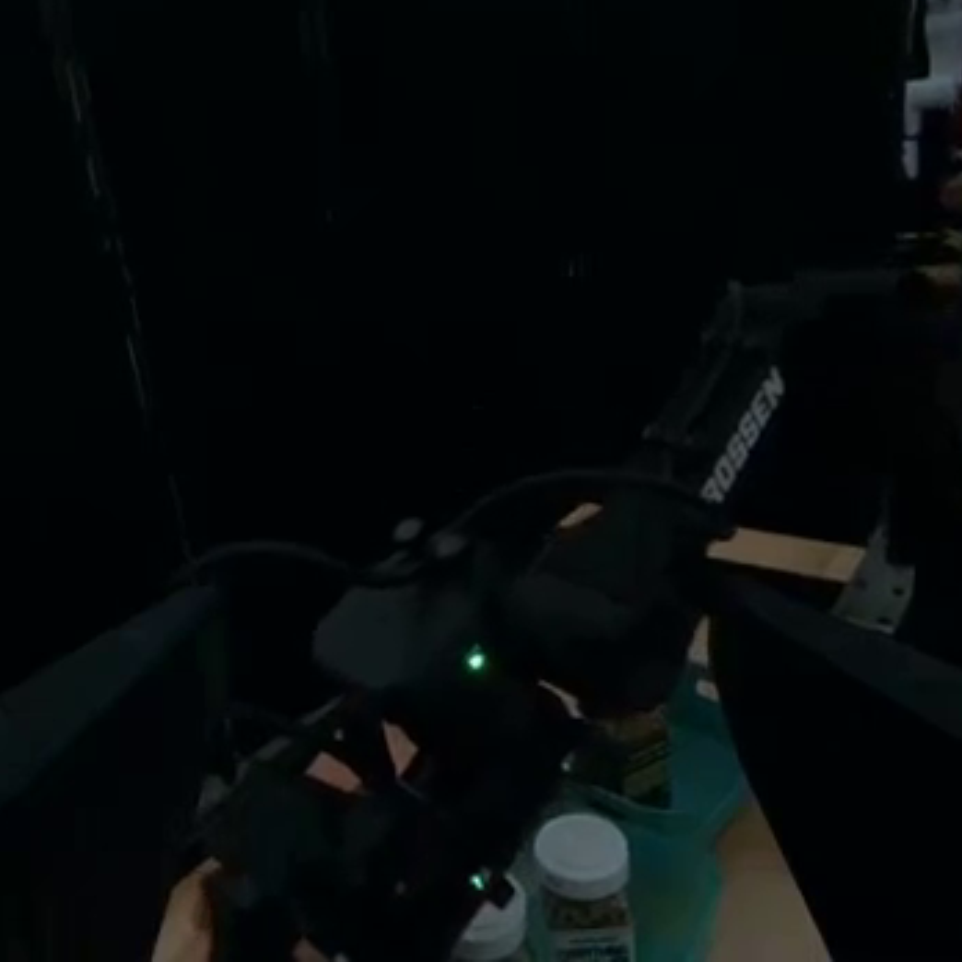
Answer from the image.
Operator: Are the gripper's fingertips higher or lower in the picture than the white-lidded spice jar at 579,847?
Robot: higher
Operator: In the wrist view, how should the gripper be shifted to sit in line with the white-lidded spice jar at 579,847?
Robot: 8.1 cm right; 26.5 cm down
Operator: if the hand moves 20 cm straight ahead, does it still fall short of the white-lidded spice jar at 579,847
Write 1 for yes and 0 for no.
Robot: 1
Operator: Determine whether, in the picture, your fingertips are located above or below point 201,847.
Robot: above
